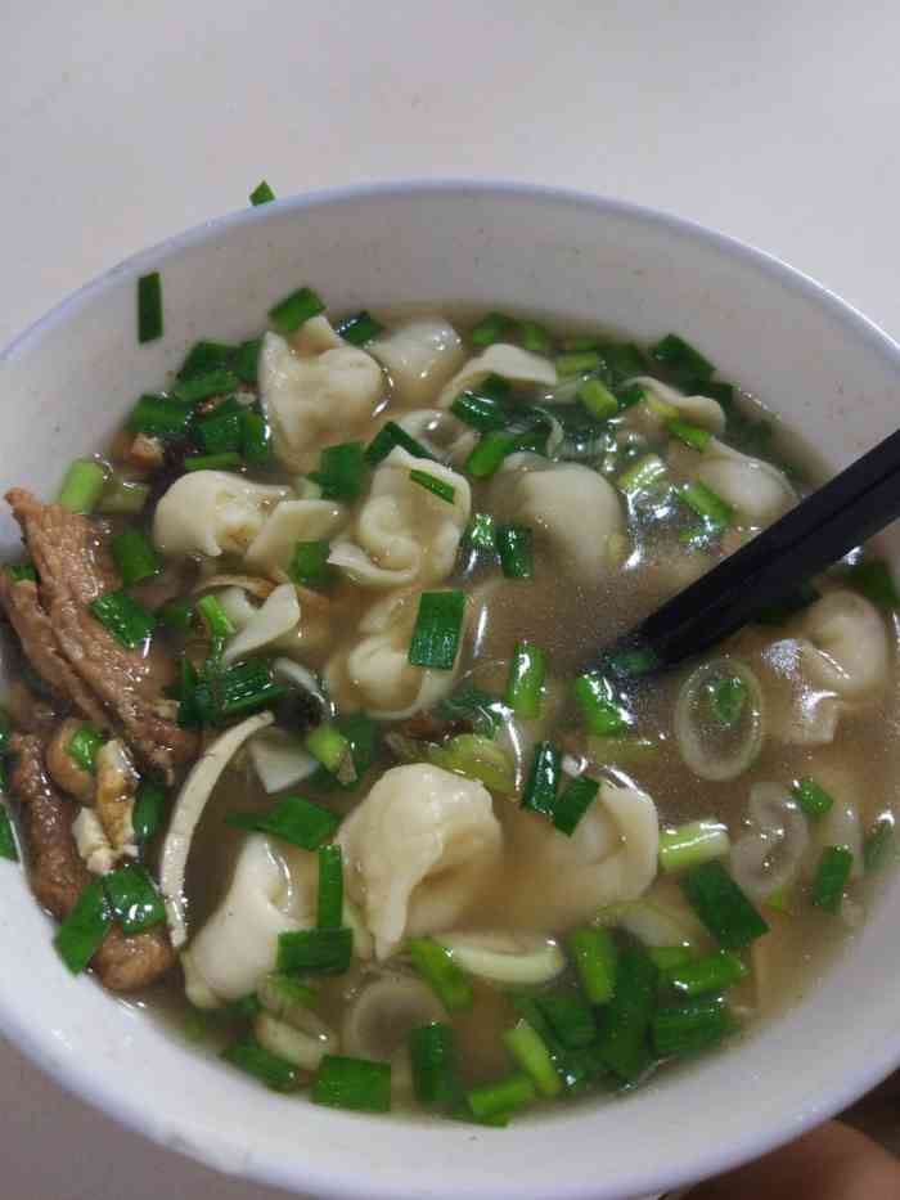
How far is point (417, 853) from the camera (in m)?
0.16
